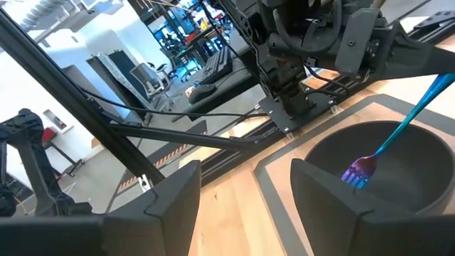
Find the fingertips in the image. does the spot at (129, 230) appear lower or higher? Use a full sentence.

The spot at (129, 230) is lower in the image.

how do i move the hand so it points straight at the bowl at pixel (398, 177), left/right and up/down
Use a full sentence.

For a straight-on approach to the bowl at pixel (398, 177), shift the end effector 201mm right and 98mm down.

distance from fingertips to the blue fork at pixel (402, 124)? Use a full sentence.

From the fingertips, the distance to the blue fork at pixel (402, 124) comes to 242mm.

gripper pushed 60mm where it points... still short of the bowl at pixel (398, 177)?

Yes.

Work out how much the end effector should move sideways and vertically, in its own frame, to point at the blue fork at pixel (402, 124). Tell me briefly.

The gripper should go 188mm right and 30mm down.

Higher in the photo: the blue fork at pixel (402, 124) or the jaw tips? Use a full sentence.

The blue fork at pixel (402, 124) is higher in the photo.

